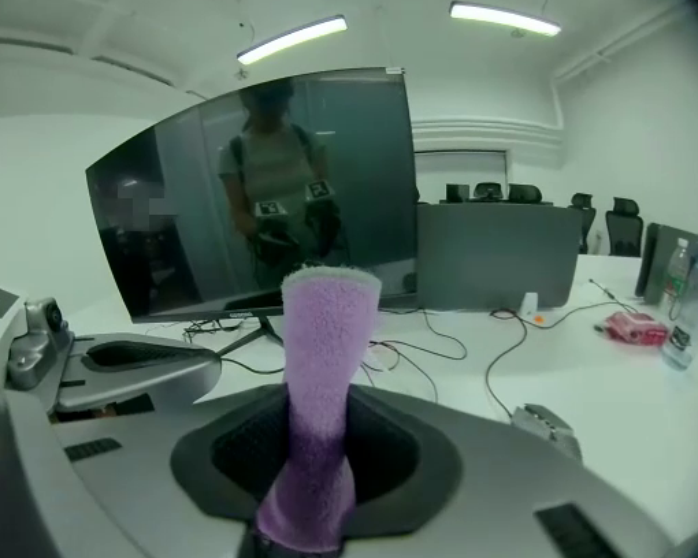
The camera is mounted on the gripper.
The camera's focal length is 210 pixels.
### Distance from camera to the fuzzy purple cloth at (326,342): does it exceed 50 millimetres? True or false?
True

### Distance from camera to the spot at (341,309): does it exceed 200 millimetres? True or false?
False

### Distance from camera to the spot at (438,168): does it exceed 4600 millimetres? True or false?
False

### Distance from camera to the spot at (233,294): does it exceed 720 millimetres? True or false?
False

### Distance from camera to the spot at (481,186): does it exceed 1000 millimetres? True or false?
True

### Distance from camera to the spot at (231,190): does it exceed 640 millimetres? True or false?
False

